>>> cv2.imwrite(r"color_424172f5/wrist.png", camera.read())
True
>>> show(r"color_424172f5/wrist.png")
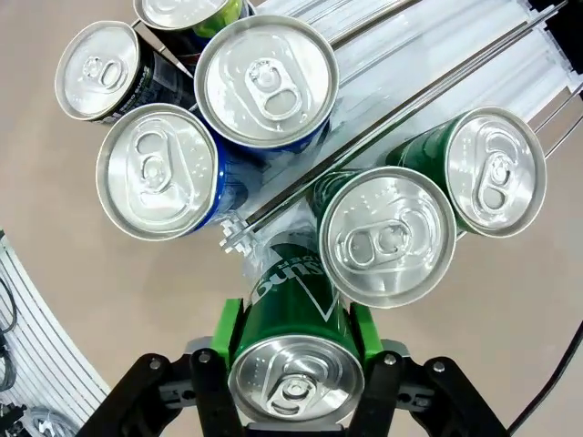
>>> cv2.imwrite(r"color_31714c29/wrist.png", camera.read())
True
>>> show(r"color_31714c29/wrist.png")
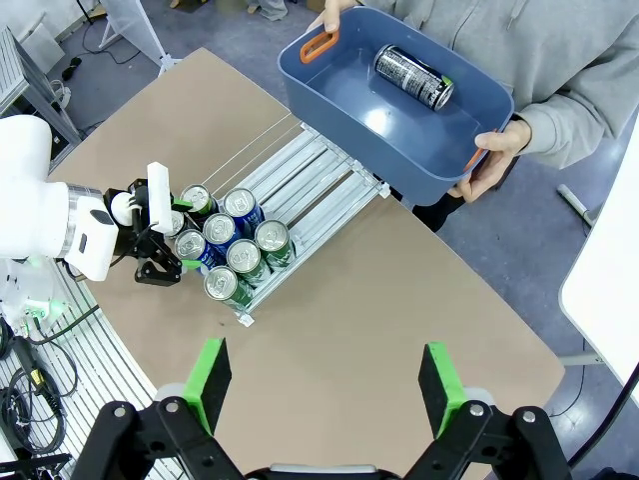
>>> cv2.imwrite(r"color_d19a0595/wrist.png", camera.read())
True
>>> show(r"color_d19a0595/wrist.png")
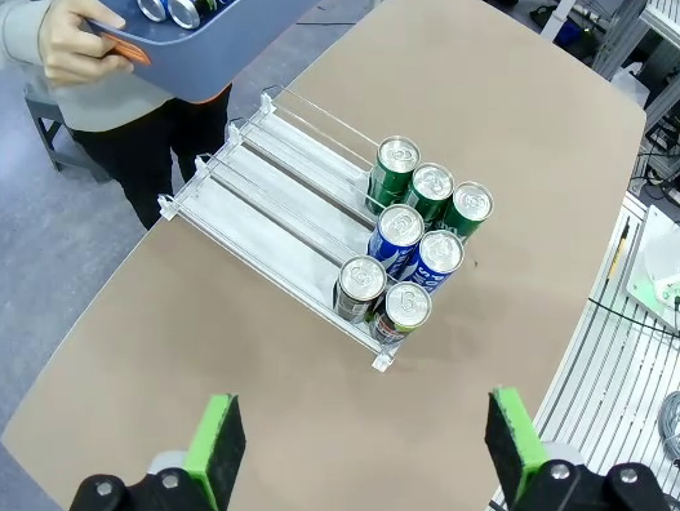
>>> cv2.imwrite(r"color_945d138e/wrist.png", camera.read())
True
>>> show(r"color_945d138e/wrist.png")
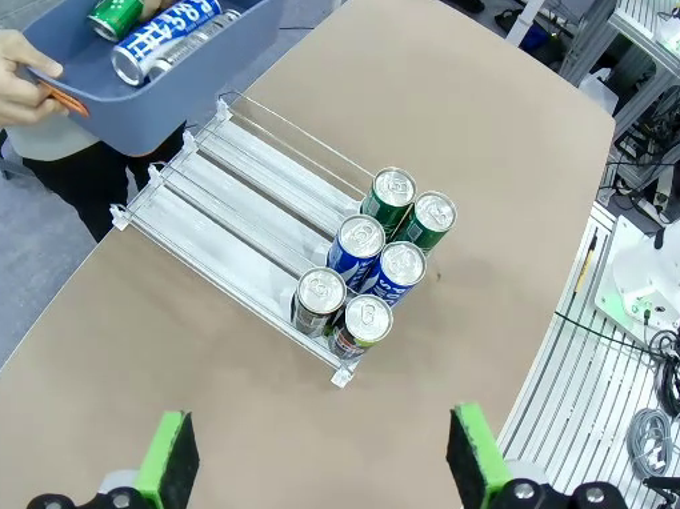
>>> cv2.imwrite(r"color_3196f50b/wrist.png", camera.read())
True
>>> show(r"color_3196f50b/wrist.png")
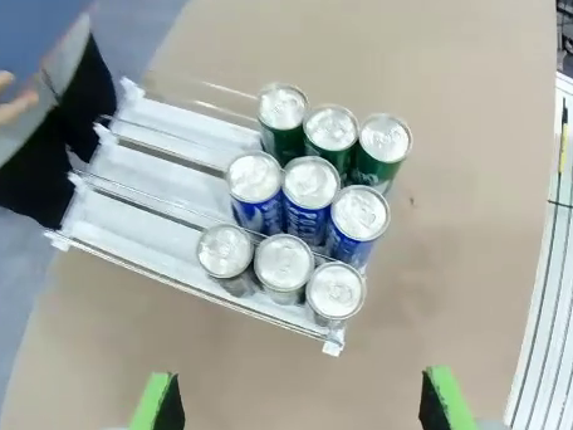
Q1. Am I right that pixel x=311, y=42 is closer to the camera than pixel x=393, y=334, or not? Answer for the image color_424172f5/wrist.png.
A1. yes

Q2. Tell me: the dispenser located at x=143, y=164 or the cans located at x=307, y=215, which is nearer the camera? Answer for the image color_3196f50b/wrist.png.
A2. the cans

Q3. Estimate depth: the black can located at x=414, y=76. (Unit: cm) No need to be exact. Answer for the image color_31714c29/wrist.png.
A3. 49cm

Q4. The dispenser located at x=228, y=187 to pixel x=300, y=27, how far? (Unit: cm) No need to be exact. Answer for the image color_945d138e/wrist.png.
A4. 168cm

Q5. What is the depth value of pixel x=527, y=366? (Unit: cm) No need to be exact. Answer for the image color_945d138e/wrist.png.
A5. 64cm

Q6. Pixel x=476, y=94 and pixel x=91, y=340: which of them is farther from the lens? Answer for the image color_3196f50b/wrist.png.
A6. pixel x=476, y=94

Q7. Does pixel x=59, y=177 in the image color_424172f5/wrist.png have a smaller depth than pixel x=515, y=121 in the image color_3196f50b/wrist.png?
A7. yes

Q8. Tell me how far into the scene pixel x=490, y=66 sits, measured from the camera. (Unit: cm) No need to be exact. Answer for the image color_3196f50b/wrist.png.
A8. 62cm

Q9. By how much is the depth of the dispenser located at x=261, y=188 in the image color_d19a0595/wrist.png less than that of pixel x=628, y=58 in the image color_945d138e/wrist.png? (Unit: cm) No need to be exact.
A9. 122cm

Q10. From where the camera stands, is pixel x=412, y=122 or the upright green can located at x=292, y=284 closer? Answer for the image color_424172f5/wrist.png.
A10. the upright green can located at x=292, y=284

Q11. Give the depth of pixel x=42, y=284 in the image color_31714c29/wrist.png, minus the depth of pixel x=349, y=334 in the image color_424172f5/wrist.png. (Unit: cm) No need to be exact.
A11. 64cm

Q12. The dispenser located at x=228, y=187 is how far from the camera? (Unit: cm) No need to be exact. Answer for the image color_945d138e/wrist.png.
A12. 66cm

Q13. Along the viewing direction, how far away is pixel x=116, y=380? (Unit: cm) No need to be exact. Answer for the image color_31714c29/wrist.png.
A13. 73cm

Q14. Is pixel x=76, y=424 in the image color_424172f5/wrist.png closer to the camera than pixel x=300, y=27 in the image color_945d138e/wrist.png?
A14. yes

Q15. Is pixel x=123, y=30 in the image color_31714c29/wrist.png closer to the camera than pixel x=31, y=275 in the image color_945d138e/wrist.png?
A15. no

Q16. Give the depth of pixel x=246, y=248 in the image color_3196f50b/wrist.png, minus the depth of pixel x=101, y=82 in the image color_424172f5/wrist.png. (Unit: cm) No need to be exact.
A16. 28cm

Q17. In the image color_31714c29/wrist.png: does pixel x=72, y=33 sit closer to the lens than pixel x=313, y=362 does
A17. no

